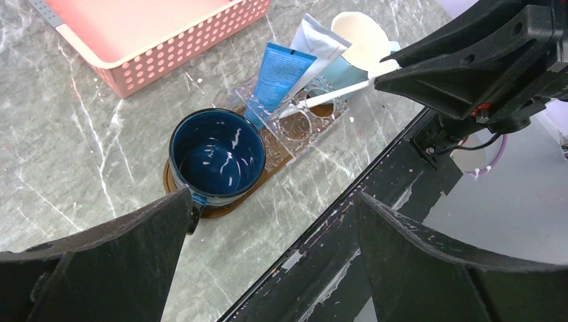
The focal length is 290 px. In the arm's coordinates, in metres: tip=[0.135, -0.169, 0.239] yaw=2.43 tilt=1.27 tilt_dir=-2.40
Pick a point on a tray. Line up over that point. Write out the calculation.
Tray: pixel (134, 37)
Spot straight below the gripper: (214, 239)
Offset right in the picture ≈ -0.133 m
Offset up in the picture ≈ 0.260 m
Picture right, in the arm's axes = (cos(yaw), sin(yaw)) = (cos(2.43), sin(2.43)) = (-0.757, 0.653)
Picture up, in the arm's axes = (-sin(yaw), cos(yaw)) = (-0.653, -0.757)
Move = offset right · picture right + offset up · picture up = -0.133 · (-0.757, 0.653) + 0.260 · (-0.653, -0.757) = (-0.069, -0.284) m
Target = tip + move = (0.135, -0.169) + (-0.069, -0.284) = (0.066, -0.453) m
Distance to move = √((-0.069)² + (-0.284)²) = 0.292 m
Lined up already (within 0.02 m)? 0.292 ≥ 0.02, so no
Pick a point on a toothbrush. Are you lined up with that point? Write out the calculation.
Toothbrush: pixel (387, 66)
Spot straight below the gripper: (214, 239)
Offset right in the picture ≈ 0.113 m
Offset up in the picture ≈ 0.134 m
Picture right, in the arm's axes = (cos(yaw), sin(yaw)) = (cos(2.43), sin(2.43)) = (-0.757, 0.653)
Picture up, in the arm's axes = (-sin(yaw), cos(yaw)) = (-0.653, -0.757)
Move = offset right · picture right + offset up · picture up = 0.113 · (-0.757, 0.653) + 0.134 · (-0.653, -0.757) = (-0.173, -0.028) m
Target = tip + move = (0.135, -0.169) + (-0.173, -0.028) = (-0.038, -0.197) m
Distance to move = √((-0.173)² + (-0.028)²) = 0.175 m
Lined up (within 0.02 m)? 0.175 ≥ 0.02, so no
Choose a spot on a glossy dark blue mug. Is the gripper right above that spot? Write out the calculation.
Glossy dark blue mug: pixel (218, 154)
Spot straight below the gripper: (214, 239)
Offset right in the picture ≈ -0.010 m
Offset up in the picture ≈ 0.092 m
Picture right, in the arm's axes = (cos(yaw), sin(yaw)) = (cos(2.43), sin(2.43)) = (-0.757, 0.653)
Picture up, in the arm's axes = (-sin(yaw), cos(yaw)) = (-0.653, -0.757)
Move = offset right · picture right + offset up · picture up = -0.010 · (-0.757, 0.653) + 0.092 · (-0.653, -0.757) = (-0.053, -0.076) m
Target = tip + move = (0.135, -0.169) + (-0.053, -0.076) = (0.082, -0.245) m
Distance to move = √((-0.053)² + (-0.076)²) = 0.093 m
Lined up (within 0.02 m)? 0.093 ≥ 0.02, so no
